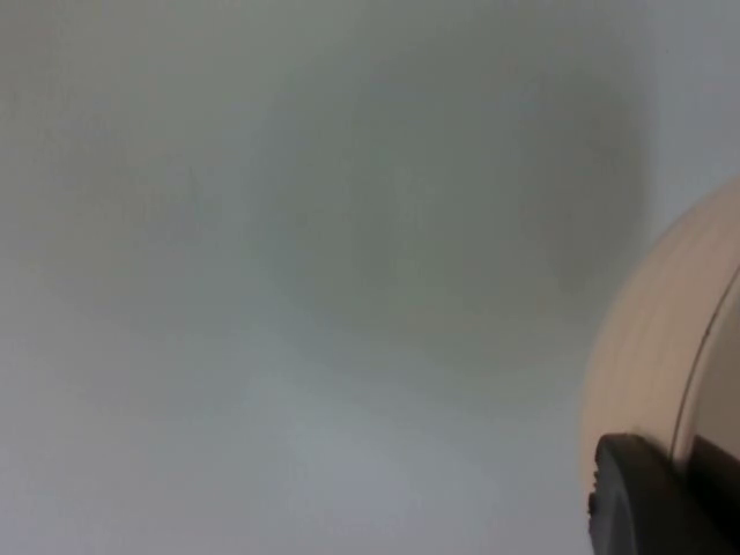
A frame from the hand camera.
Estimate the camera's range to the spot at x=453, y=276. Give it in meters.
0.255 m, roughly.

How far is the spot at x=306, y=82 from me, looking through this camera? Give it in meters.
Looks like 0.228 m.

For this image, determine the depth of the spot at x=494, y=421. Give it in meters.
0.269 m from the camera.

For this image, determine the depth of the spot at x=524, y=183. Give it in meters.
Looks like 0.260 m.

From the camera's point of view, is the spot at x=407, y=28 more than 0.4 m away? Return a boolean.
false

